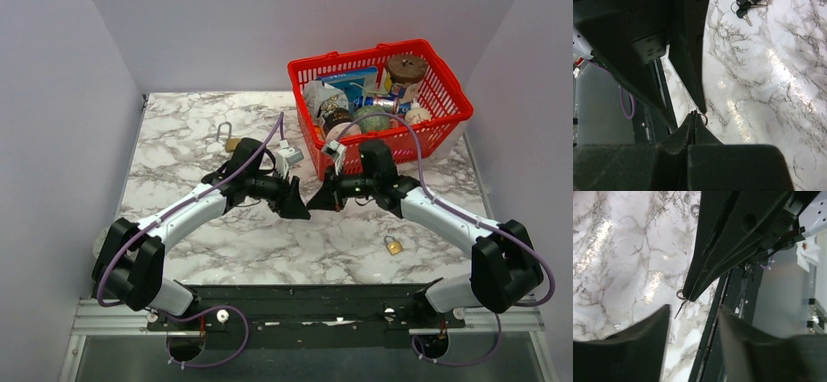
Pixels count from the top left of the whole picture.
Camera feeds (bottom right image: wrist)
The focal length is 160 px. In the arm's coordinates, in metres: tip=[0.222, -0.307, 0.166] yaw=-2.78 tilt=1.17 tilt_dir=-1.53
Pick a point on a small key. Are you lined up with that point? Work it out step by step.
Small key: at (679, 310)
Where the gripper would land if lowered vertically: (645, 312)
Gap right in the picture ≈ 0.066 m
Gap up in the picture ≈ 0.005 m
Picture right, in the arm's axes = (cos(yaw), sin(yaw)) = (cos(-2.78), sin(-2.78)) = (-0.935, -0.354)
Picture up, in the arm's axes = (-sin(yaw), cos(yaw)) = (0.354, -0.935)
Move = gap right · picture right + gap up · picture up = 0.066 · (-0.935, -0.354) + 0.005 · (0.354, -0.935) = (-0.060, -0.028) m
Goal = tip + move = (0.222, -0.307) + (-0.060, -0.028) = (0.162, -0.335) m
Length of the move = √((-0.060)² + (-0.028)²) = 0.066 m
Lined up (within 0.02 m)? 0.066 ≥ 0.02, so no
